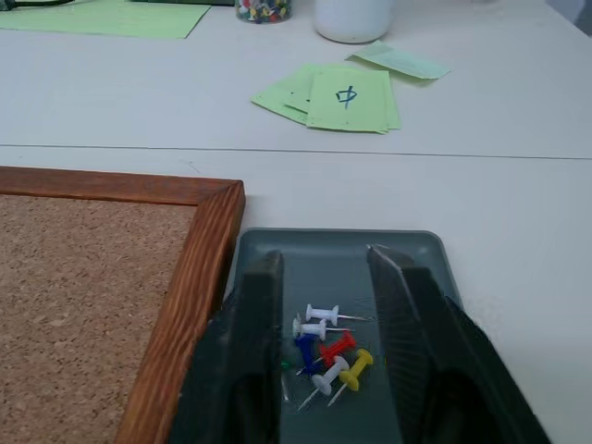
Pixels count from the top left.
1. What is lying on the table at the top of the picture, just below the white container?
It's a loose pile of light green paper notes, one with a mark drawn on it.
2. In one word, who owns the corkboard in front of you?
Unknown
3. Verify: the surface at column 38, row 285 has smaller depth from the camera than the dark tray at column 434, row 254. Yes or no?
Yes.
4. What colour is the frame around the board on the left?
Reddish brown
5. Between the surface at column 332, row 359 and the surface at column 117, row 189, which is nearer the lens?
The surface at column 332, row 359.
6. Estimate the true distance between the surface at column 38, row 285 and the dark tray at column 434, row 254. Round it.
About 17 cm.
